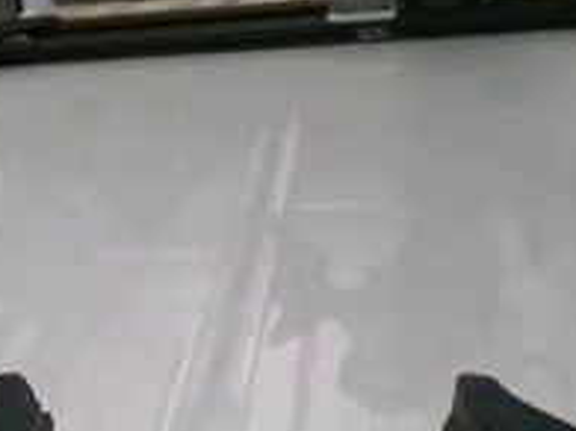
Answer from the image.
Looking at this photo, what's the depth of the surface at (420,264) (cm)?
44.5

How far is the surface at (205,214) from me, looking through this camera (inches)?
20.0

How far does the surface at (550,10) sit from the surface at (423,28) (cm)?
8.8

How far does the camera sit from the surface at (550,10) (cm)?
72.4

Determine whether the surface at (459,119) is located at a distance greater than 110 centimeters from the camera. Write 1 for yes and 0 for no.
0

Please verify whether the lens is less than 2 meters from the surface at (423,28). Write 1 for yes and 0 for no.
1

